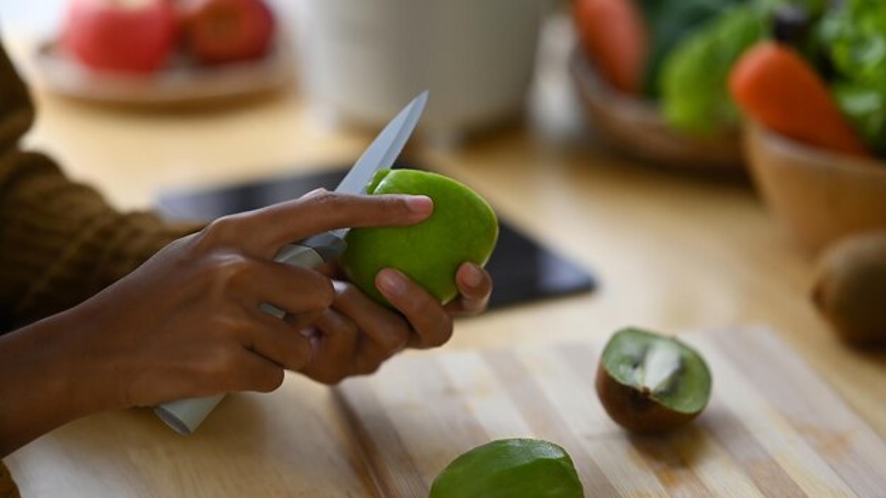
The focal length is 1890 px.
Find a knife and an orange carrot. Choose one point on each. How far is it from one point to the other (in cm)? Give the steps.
Knife: pixel (313, 246), depth ≈ 88.6 cm
Orange carrot: pixel (791, 99), depth ≈ 116.6 cm
Difference across the image ≈ 29.0 cm
Depth difference = 116.6 − 88.6 = 28.0 cm
Straight-line distance = √(difference across the image² + depth difference²) = √(29.0² + 28.0²) = 40.3 cm
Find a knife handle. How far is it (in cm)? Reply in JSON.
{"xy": [286, 255], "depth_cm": 86.6}
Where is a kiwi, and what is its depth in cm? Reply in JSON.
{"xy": [651, 381], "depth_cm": 93.7}
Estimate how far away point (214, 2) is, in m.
1.499
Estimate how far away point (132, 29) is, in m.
1.458
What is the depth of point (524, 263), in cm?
120.8
